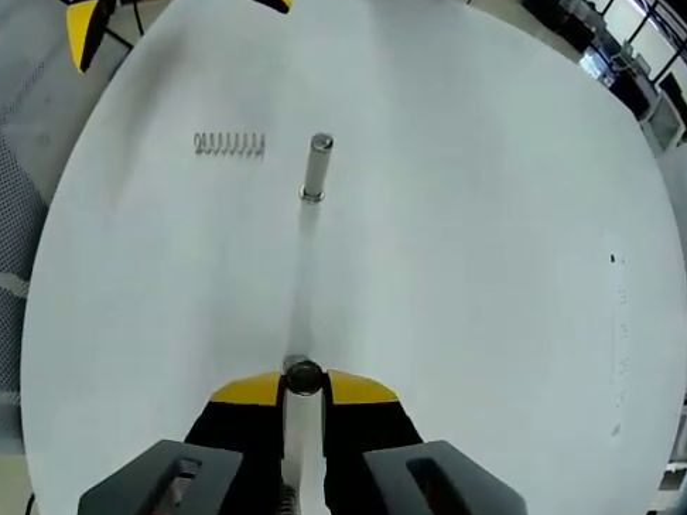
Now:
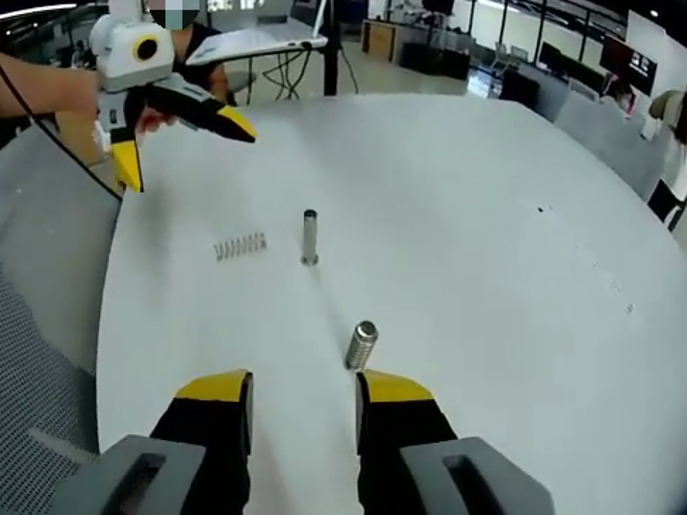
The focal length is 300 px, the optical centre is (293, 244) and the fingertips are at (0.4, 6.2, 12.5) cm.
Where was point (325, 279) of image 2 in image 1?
[321, 231]
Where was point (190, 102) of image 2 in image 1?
out of view
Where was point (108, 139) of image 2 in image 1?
out of view
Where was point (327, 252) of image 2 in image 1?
[335, 190]
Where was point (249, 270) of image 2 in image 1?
[233, 177]
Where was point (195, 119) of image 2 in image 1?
out of view
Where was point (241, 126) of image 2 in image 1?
out of view
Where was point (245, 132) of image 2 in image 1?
out of view
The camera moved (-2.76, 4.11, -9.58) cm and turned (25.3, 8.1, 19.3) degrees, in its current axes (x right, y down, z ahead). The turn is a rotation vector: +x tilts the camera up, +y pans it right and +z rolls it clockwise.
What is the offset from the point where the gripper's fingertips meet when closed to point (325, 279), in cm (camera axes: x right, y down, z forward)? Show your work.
Same point in image 1: (321, 231)
Lens distortion: small
Without the rotation = (321, 231) rotated by (-25.3, -8.1, -19.3) degrees = (296, 365)
Shift in y = 365 - 279 = 86 px
Pixels from centre = 365 - 244 = 121 px
Depth = (focal length * move down - pixels from centre * move ahead) / shift = (300 * 4.11 - 121 * (-9.58)) / 86 = (1233 - (-1159.18)) / 86 = 2392.18 / 86 = 27.8 cm
Right of the camera = (x - centre x) * depth / focal length = (325 - 293) * 27.8 / 300 = 3.0 cm
Down from the camera = (y - centre y) * depth / focal length = (279 - 244) * 27.8 / 300 = 3.2 cm
Offset = (right, down, depth) - fingertips = (3.0, 3.2, 27.8) - (0.4, 6.2, 12.5) = (2.6, -3.0, 15.3) cm
Would the fingertips close on that exact spot? no
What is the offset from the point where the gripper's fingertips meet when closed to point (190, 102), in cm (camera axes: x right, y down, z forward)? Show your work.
Same point in image 1: out of view, so can't triangulate
Depth by eye ≈ 26.5 cm
Right of the camera ≈ -10.4 cm
Down from the camera ≈ -14.2 cm
Offset = (right, down, depth) - fingertips = (-10.4, -14.2, 26.5) - (0.4, 6.2, 12.5) = (-10.8, -20.4, 14.0) cm
Would the fingertips close on that exact spot? no
